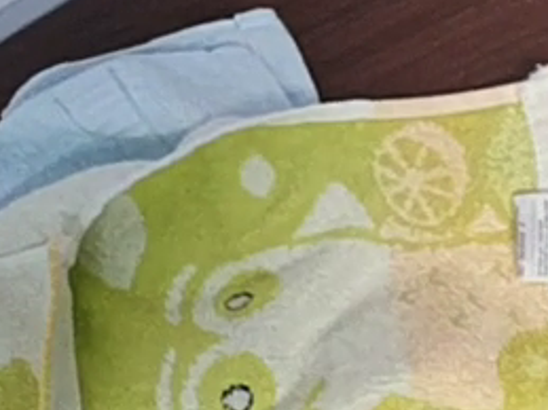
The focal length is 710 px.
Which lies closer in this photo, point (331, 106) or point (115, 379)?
point (115, 379)

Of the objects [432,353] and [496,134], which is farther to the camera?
[496,134]

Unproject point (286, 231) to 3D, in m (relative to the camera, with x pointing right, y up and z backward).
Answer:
(0.004, -0.009, -0.235)

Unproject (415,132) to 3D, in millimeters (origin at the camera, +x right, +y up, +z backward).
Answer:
(52, 26, -257)

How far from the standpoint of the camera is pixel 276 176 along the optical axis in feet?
0.783

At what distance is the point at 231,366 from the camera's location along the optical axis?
212 millimetres

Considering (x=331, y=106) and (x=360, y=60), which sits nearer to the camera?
(x=331, y=106)

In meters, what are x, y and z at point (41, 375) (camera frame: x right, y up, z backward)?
(-0.077, -0.058, -0.226)

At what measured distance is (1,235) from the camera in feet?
0.801

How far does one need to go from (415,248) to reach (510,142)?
5.2 centimetres

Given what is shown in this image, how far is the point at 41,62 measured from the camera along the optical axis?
0.331 metres

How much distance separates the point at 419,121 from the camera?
25.7cm

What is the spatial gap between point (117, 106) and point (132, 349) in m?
0.083

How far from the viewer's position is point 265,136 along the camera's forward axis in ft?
0.786

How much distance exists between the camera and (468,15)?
0.268 m

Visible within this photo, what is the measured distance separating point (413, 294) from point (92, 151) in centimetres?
12.1

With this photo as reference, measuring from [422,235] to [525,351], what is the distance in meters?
0.056

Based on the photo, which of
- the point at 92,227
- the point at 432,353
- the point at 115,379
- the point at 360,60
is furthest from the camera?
the point at 360,60

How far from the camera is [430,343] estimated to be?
206 mm

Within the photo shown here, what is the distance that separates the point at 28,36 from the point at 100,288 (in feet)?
0.535

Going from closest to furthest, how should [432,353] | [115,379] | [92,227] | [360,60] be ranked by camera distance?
1. [432,353]
2. [115,379]
3. [92,227]
4. [360,60]

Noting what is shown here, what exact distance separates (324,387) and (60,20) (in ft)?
0.755

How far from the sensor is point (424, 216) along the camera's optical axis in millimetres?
250
